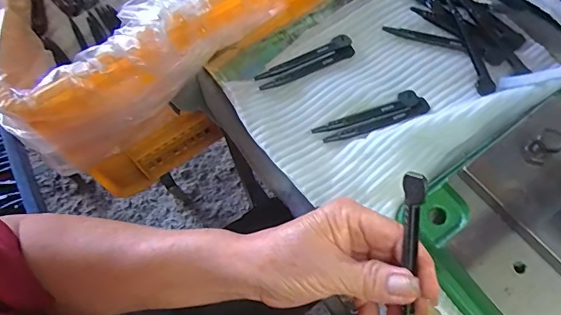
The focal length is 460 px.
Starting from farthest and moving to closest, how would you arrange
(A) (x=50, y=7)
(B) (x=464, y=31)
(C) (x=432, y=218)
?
(A) (x=50, y=7), (B) (x=464, y=31), (C) (x=432, y=218)

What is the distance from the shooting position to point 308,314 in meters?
0.835

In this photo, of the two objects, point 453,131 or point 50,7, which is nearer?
point 453,131

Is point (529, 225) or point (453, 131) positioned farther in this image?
point (453, 131)

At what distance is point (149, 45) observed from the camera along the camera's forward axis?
39.7 cm

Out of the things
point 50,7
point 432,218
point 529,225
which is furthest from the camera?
point 50,7

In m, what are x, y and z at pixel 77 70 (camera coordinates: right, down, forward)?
(-0.173, -0.075, 0.392)

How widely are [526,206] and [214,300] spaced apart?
0.730 feet

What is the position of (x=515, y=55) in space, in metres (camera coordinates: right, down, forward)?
(0.213, -0.093, 0.415)

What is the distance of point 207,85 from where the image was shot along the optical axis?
43.5 centimetres

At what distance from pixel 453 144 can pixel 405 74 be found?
0.081 m

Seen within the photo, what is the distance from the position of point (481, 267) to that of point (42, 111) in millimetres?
365

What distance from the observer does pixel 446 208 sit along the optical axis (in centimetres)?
34.0

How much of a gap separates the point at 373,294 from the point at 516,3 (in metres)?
0.343

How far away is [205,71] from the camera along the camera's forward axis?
1.408 ft

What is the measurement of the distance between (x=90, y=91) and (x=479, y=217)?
1.075 ft

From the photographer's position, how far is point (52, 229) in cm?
32.5

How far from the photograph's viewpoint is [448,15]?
43.0 cm

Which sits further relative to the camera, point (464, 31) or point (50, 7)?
point (50, 7)

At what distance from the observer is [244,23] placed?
45.9 cm

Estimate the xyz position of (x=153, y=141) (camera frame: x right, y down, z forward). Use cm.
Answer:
(-15.4, -1.9, 55.8)

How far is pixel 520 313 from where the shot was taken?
0.298 meters

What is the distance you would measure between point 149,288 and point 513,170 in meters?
0.265
